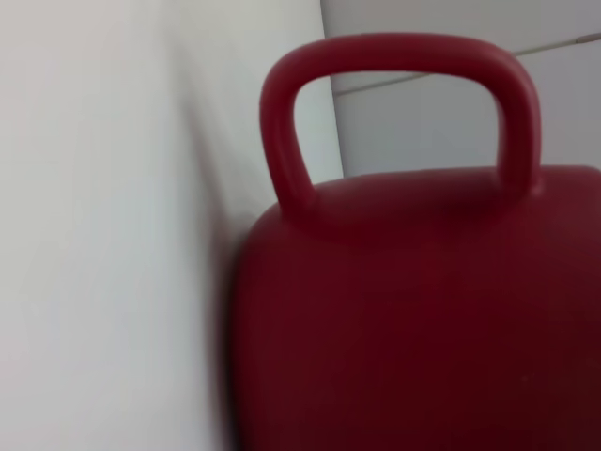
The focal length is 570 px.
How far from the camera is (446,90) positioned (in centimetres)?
42.6

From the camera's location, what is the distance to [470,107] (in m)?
0.423

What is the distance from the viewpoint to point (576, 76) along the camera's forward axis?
40.6cm

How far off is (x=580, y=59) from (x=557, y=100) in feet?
0.102

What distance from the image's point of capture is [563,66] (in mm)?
407

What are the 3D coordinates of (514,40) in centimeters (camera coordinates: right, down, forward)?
(15.1, -13.6, 41.9)

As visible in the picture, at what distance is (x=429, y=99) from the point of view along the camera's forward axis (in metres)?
0.427

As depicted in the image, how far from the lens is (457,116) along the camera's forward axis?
42.4cm

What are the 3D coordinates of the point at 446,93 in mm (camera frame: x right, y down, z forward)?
(104, -99, 426)

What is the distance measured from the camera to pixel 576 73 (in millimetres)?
406

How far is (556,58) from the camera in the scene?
409 mm

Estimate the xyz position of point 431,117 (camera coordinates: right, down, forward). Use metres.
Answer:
(0.093, -0.082, 0.427)

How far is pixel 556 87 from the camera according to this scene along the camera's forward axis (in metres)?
0.409
